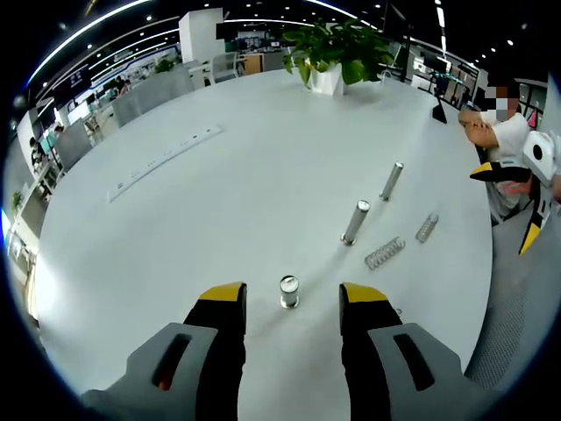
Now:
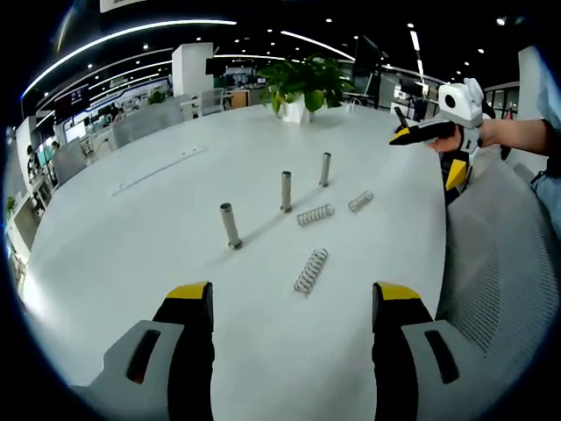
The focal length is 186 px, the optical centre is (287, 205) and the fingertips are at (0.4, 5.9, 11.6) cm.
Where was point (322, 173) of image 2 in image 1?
[386, 185]
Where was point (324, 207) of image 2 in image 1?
[394, 240]
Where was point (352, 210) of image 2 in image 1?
[421, 241]
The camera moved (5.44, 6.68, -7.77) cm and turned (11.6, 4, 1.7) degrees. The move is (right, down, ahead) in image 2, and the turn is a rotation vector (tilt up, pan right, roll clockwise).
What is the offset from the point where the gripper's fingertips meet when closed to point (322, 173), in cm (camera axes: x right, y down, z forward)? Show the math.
Same point in image 1: (386, 185)
Lens distortion: too large to triangulate
Estimated depth ≈ 30.0 cm
Right of the camera = (x - centre x) · depth / focal length = (322 - 287) · 30.0 / 186 = 5.6 cm
Down from the camera = (y - centre y) · depth / focal length = (173 - 205) · 30.0 / 186 = -5.2 cm
From the fingertips = (right, down, depth) - fingertips = (5.6, -5.2, 30.0) - (0.4, 5.9, 11.6) = (5.2, -11.1, 18.4) cm
Between the fingers? no
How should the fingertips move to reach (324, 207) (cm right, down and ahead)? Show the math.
Same point in image 1: (394, 240)
Lens distortion: significant, but it mostly cancels in the depth
Corrected for the turn = (394, 240) rotated by (-11.6, -4, -1.7) degrees = (384, 276)
Shift in y = 276 - 207 = 69 px
Pixels from centre = 276 - 205 = 71 px
Depth = (focal length · move down - pixels from centre · move ahead) / shift = (186 · 6.68 - 71 · (-7.77)) / 69 = (1242.48 - (-551.67)) / 69 = 1794.15 / 69 = 26.0 cm
Right of the camera = (x - centre x) · depth / focal length = (324 - 287) · 26.0 / 186 = 5.2 cm
Down from the camera = (y - centre y) · depth / focal length = (207 - 205) · 26.0 / 186 = 0.3 cm
From the fingertips = (right, down, depth) - fingertips = (5.2, 0.3, 26.0) - (0.4, 5.9, 11.6) = (4.8, -5.6, 14.4) cm
Between the fingers? no
